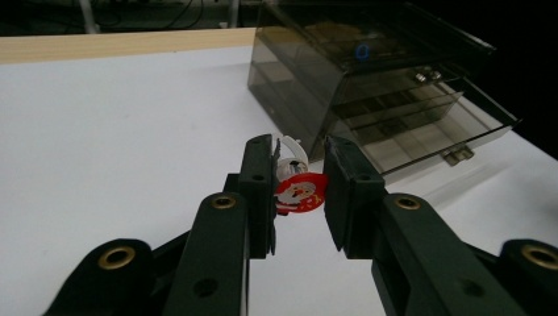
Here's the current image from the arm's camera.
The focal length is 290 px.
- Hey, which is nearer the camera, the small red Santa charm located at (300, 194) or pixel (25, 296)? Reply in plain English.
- Weighing the small red Santa charm located at (300, 194) against pixel (25, 296) for camera distance, the nearer is the small red Santa charm located at (300, 194).
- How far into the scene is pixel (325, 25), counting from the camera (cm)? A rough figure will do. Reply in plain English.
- The estimated depth of pixel (325, 25) from the camera is 32 cm.
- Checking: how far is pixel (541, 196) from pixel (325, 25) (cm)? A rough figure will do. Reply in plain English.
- The distance separating pixel (541, 196) and pixel (325, 25) is roughly 33 cm.
